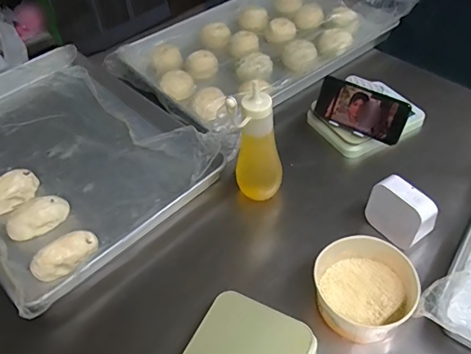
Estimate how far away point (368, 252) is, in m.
0.548
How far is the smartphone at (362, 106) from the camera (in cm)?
76.8
